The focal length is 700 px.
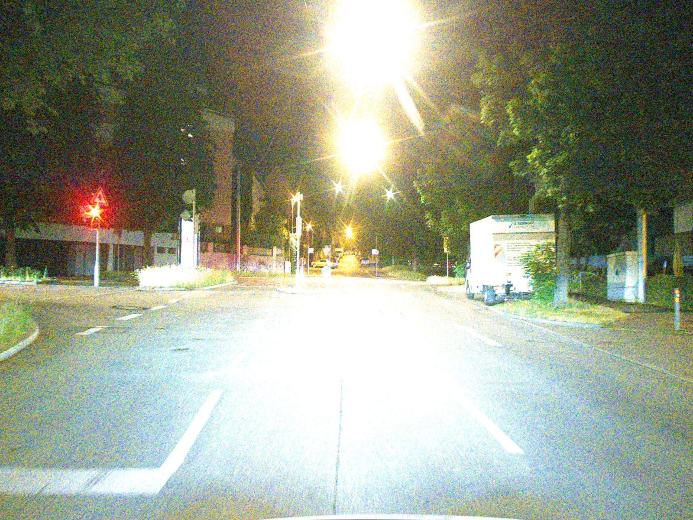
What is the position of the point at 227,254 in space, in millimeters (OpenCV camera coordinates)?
(-10302, -475, 60645)

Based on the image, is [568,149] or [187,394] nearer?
[187,394]

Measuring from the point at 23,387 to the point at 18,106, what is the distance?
28.2 ft

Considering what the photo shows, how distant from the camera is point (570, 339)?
1456cm

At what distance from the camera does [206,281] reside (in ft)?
103

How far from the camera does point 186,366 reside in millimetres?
9771

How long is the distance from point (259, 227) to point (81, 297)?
4533 cm

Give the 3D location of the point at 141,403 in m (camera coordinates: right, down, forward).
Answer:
(-2.13, 1.43, 7.35)

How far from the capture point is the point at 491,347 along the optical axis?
12.7 metres

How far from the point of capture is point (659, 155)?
20196mm

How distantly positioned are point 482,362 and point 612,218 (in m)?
40.2

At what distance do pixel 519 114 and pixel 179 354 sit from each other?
12361 mm

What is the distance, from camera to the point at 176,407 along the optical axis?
23.5ft

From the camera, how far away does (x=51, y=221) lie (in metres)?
41.4

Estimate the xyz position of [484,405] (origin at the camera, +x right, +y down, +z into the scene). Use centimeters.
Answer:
(148, 149, 747)

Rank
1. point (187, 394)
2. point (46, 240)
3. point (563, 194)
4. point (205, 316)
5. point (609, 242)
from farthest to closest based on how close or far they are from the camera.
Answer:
point (46, 240), point (609, 242), point (563, 194), point (205, 316), point (187, 394)

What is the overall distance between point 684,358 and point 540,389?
13.3 ft

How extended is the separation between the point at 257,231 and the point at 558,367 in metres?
66.5

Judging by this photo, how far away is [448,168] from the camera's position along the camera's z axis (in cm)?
3537

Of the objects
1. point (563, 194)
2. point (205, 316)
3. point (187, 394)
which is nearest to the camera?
point (187, 394)

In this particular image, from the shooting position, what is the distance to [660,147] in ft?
57.4

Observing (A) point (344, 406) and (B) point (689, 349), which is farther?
(B) point (689, 349)

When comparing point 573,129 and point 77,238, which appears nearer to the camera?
point 573,129
